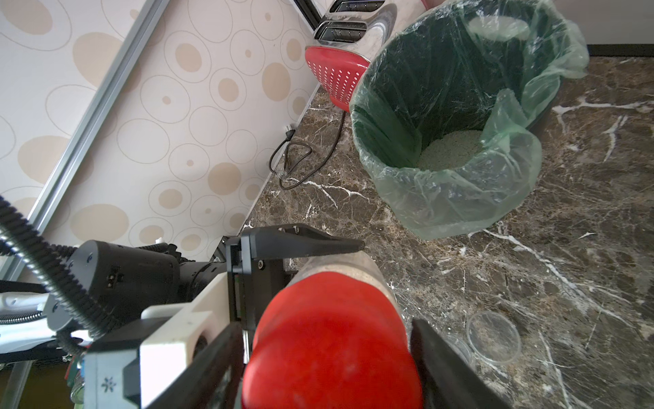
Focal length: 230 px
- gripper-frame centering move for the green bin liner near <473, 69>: right by 19.5 cm and up by 10.1 cm
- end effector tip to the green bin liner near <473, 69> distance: 36.2 cm
